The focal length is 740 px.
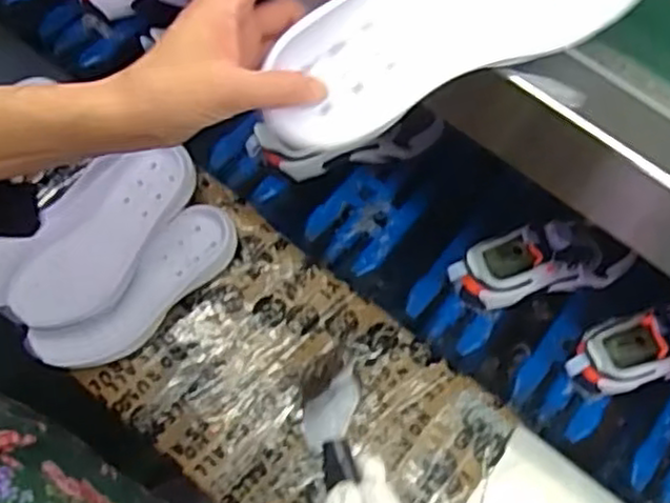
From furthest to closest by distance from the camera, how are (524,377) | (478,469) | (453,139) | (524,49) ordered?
1. (453,139)
2. (524,377)
3. (478,469)
4. (524,49)

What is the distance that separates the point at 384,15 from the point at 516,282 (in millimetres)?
394

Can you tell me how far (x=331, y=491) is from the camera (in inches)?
14.56

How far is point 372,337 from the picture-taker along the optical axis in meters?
0.733

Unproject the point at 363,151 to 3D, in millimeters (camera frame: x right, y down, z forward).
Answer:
(31, -109, 800)

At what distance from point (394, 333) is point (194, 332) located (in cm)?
19.9

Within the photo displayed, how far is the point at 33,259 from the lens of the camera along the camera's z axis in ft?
2.362

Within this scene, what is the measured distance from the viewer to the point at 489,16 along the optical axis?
0.385 metres

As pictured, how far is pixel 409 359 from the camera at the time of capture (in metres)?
0.729

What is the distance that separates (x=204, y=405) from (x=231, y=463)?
6.1 centimetres

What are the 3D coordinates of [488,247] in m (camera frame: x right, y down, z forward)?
(0.154, -0.004, 0.736)

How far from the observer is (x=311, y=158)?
0.787m

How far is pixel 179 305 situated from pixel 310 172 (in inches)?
7.88

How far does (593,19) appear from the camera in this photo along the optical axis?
374 millimetres

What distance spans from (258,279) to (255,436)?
0.514 ft

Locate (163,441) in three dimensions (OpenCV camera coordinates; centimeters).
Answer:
(-16.0, 17.7, 69.7)

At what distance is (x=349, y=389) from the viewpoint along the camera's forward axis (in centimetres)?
40.3

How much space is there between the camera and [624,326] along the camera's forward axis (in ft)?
2.305

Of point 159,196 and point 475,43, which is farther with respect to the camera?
point 159,196

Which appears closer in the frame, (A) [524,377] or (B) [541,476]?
(B) [541,476]

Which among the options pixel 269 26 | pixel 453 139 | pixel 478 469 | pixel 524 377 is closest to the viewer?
pixel 269 26

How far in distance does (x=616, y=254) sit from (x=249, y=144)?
0.399 metres
